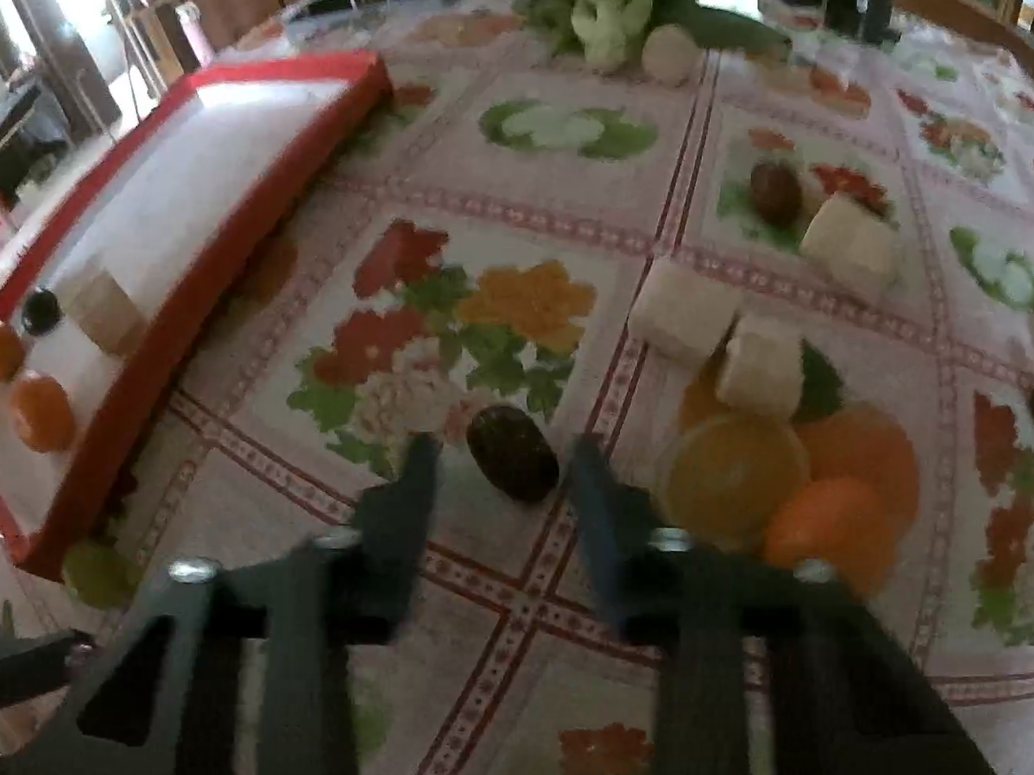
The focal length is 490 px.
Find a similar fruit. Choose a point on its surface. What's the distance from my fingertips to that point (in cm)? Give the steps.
Where the fingertips would meet: at (502, 455), depth: about 12.9 cm
Similar fruit: at (513, 454), depth: about 11.8 cm
Ahead = object depth - fingertip depth = 11.8 - 12.9 = -1.1 cm
Right of the fingertips: about 0.2 cm
Down from the fingertips: about -0.3 cm
Straight-line distance = sqrt(ahead^2 + right^2 + down^2) = sqrt((-1.1)^2 + 0.2^2 + (-0.3)^2) = 1.2 cm
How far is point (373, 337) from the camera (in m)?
0.160
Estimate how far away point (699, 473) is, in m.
0.121
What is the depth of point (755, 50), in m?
0.247
